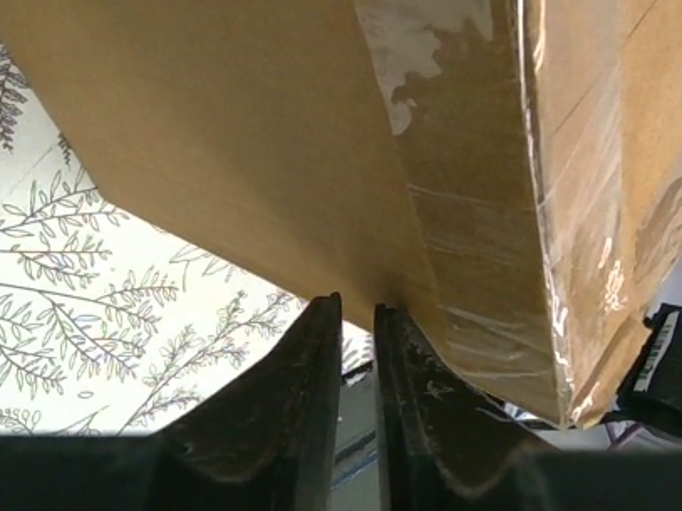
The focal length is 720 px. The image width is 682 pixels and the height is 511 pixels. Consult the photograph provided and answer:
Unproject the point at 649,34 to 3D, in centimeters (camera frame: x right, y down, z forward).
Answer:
(4.6, -3.3, 10.5)

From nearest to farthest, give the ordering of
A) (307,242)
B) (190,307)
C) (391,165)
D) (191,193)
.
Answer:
1. (391,165)
2. (307,242)
3. (191,193)
4. (190,307)

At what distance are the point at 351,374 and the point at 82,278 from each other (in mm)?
170

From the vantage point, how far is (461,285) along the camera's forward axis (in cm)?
11.5

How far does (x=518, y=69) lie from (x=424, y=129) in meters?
0.018

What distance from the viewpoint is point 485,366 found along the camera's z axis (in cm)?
13.1

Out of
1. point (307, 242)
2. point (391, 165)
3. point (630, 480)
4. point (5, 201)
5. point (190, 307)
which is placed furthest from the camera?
point (190, 307)

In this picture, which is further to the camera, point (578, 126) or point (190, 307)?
point (190, 307)

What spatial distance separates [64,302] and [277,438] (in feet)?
0.570

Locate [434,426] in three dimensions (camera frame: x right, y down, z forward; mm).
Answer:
(11, 19, 83)

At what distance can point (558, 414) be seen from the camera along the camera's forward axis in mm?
129

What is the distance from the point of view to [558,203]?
9.6cm

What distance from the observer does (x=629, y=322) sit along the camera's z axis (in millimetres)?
142

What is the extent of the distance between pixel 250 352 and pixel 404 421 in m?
0.228

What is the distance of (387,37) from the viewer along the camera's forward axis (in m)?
0.087

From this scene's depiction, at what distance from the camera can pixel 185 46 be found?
0.119 m

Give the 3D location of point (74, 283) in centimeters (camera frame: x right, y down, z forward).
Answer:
(-8.5, 0.9, 23.4)

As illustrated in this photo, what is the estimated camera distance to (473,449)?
75 mm

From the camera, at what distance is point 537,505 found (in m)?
0.033

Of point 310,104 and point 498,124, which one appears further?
point 310,104

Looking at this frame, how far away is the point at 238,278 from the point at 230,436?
211 mm

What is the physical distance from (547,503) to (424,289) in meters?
0.092

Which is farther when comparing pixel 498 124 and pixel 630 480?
pixel 498 124
